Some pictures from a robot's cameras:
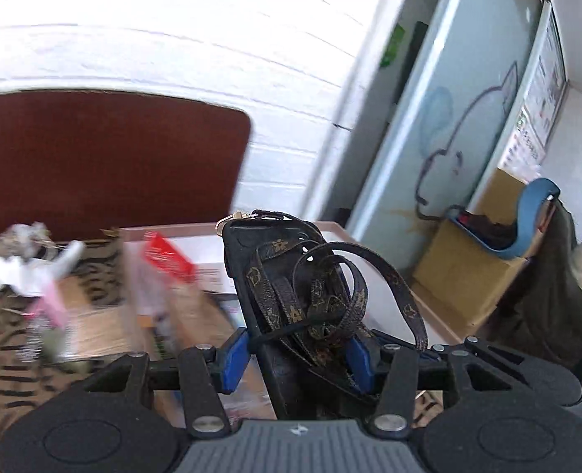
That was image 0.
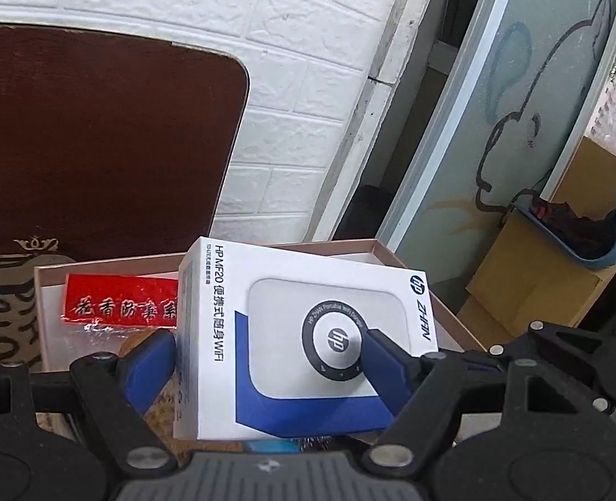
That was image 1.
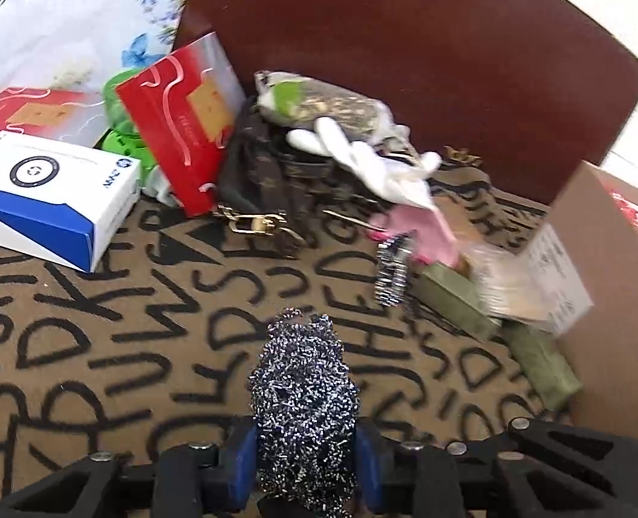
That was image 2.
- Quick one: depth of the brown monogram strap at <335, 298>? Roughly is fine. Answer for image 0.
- It's about 15cm away.
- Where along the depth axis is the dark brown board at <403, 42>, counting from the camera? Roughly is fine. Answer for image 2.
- The camera is 37cm from the dark brown board at <403, 42>.
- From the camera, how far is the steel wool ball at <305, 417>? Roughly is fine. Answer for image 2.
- About 13cm from the camera.
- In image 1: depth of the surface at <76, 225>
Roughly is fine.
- Roughly 36cm.
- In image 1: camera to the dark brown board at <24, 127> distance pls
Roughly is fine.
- Somewhere near 28cm.
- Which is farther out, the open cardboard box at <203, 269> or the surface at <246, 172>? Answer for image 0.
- Looks like the surface at <246, 172>.
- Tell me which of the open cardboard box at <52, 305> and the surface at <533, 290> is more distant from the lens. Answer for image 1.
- The surface at <533, 290>.
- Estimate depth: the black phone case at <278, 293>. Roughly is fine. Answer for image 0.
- About 15cm.
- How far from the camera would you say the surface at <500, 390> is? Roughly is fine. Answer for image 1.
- The surface at <500, 390> sits about 9cm away.
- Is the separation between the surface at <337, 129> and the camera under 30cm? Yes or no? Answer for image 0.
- No
